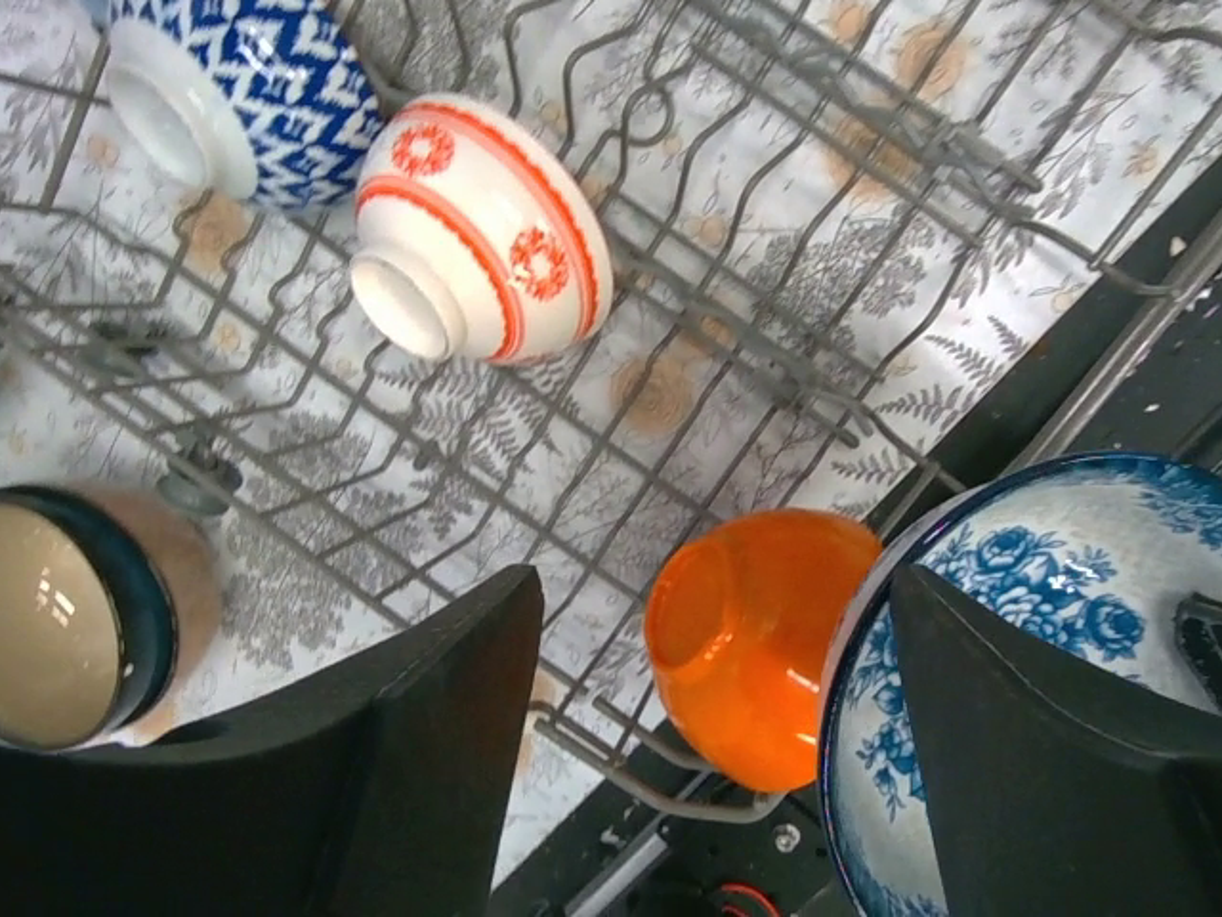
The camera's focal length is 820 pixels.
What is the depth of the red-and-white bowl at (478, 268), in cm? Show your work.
Actual span ~ 9.2 cm
Opposite edges: (477, 359), (490, 109)
Span in the image = sqrt((490 - 477)**2 + (359 - 109)**2) = 250 px
Depth = focal length * actual span / span in the image = 820 * 9.2 / 250 = 30.2 cm
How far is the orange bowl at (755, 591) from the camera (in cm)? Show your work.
Actual span ~ 9.9 cm
Opposite edges: (711, 763), (783, 511)
Span in the image = sqrt((783 - 711)**2 + (763 - 511)**2) = 262 px
Depth = focal length * actual span / span in the image = 820 * 9.9 / 262 = 31.0 cm
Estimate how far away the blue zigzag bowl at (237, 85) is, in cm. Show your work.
Actual span ~ 9.8 cm
Opposite edges: (113, 106), (377, 106)
Span in the image = 377 - 113 = 264 px
Depth = focal length * actual span / span in the image = 820 * 9.8 / 264 = 30.4 cm
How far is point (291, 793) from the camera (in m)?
0.062
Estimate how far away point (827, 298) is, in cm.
36.9
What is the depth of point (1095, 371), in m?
0.360
